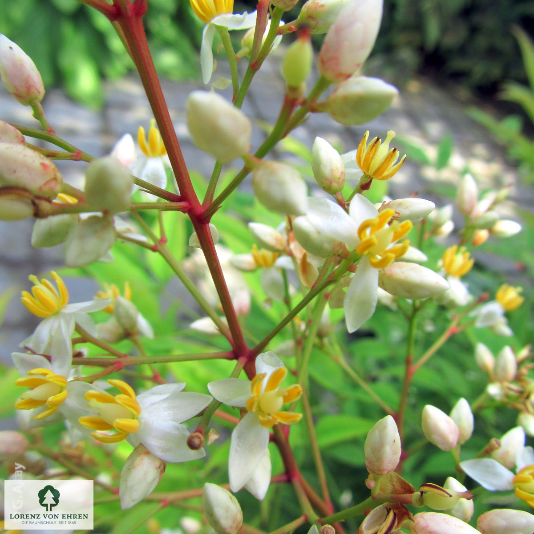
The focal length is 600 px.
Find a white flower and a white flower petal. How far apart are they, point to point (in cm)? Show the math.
White flower: at (256, 417), depth ≈ 5.1 cm
White flower petal: at (246, 450), depth ≈ 5.0 cm
Offset in the image plane ≈ 0.3 cm
Depth offset = 5.1 - 5.0 = 0.1 cm
Distance = √(offset in the image plane² + depth offset²) = √(0.3² + 0.1²) = 0.3 cm
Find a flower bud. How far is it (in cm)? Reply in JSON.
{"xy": [359, 99], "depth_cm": 4.3}
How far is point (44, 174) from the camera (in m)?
0.043
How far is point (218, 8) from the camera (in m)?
0.055
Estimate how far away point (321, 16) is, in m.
0.052
